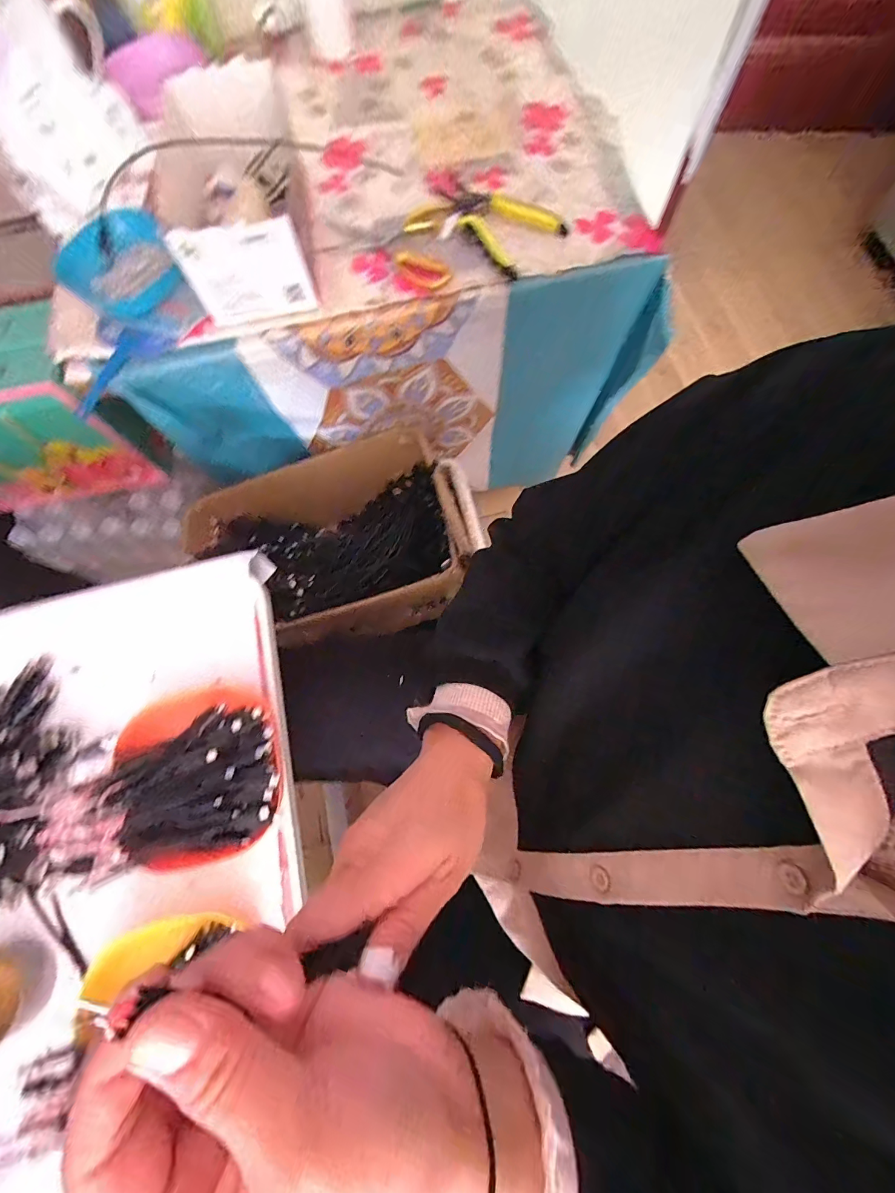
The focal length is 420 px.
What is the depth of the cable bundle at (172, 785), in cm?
34.3
